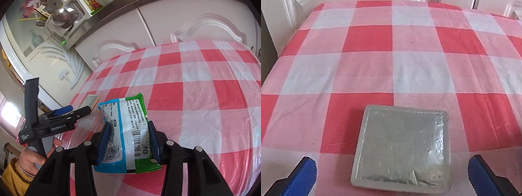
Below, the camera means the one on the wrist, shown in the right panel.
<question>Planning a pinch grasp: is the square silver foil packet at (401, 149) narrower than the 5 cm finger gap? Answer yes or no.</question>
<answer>no</answer>
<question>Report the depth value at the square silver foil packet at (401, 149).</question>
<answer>12.8 cm</answer>
